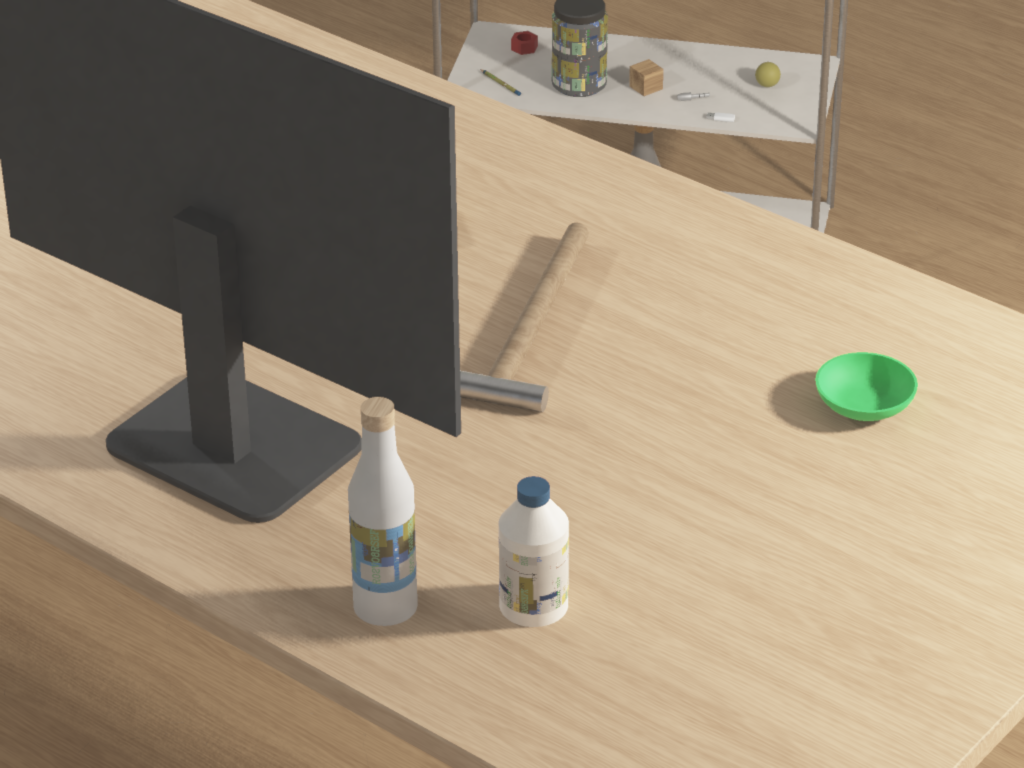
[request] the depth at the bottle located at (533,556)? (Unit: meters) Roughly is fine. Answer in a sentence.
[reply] Relative to the camera, the bottle located at (533,556) sits at a depth of 2.7 m.
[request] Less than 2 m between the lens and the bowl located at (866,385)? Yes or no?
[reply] no
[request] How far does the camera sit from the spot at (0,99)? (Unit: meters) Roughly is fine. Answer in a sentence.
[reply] As far as I can tell, the spot at (0,99) is 2.9 m from the camera.
